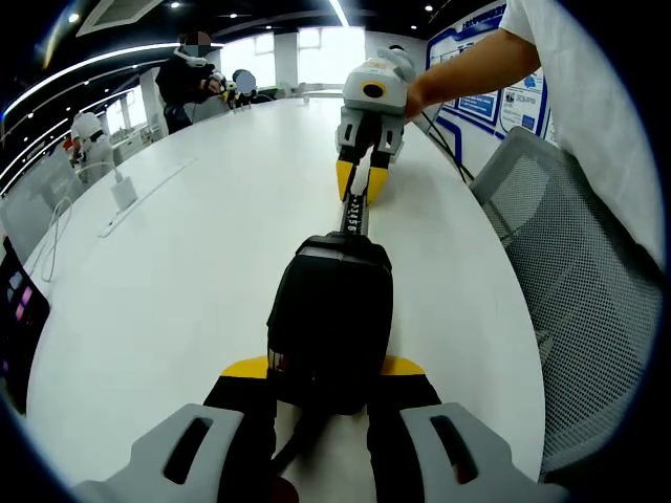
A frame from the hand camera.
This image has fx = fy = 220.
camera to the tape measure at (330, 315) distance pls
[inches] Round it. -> 3 inches
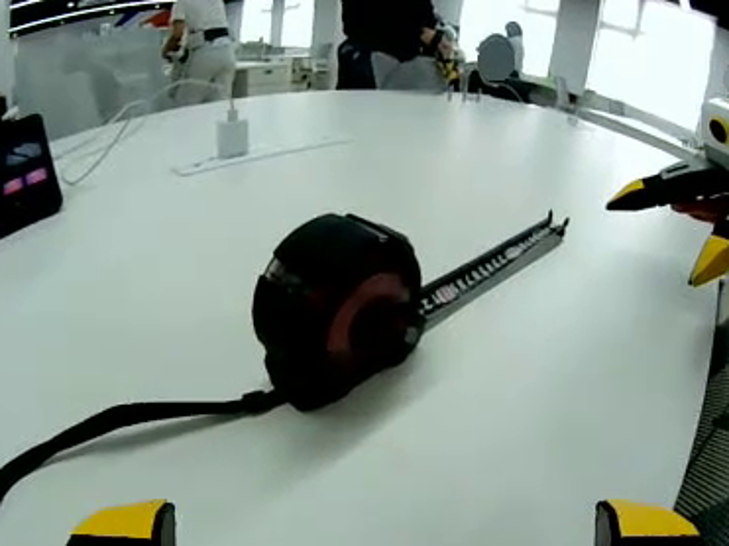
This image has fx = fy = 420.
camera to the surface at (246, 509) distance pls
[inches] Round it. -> 6 inches
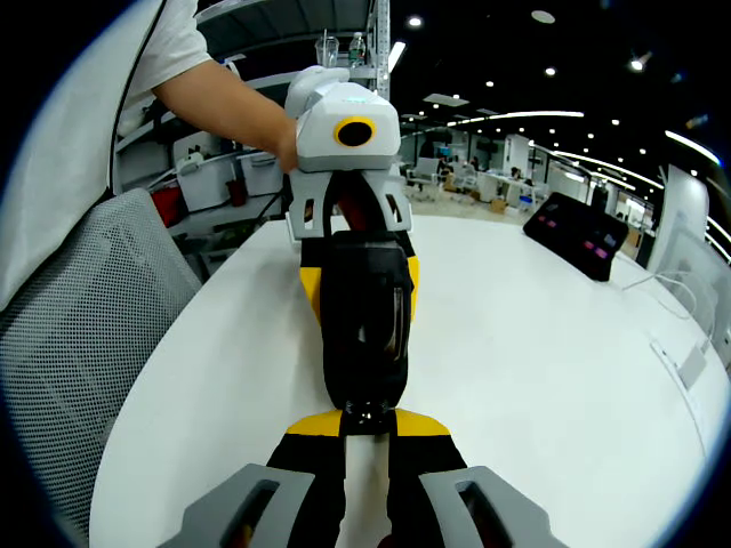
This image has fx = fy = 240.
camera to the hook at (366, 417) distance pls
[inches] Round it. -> 5 inches
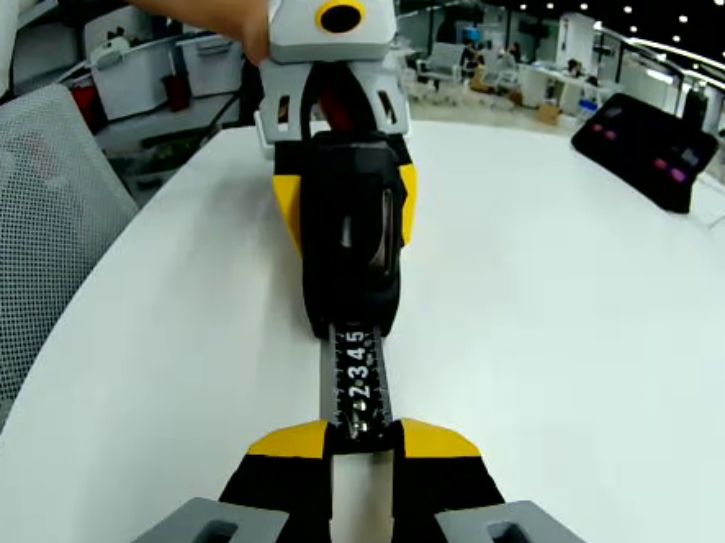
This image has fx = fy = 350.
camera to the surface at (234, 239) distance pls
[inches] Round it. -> 10 inches
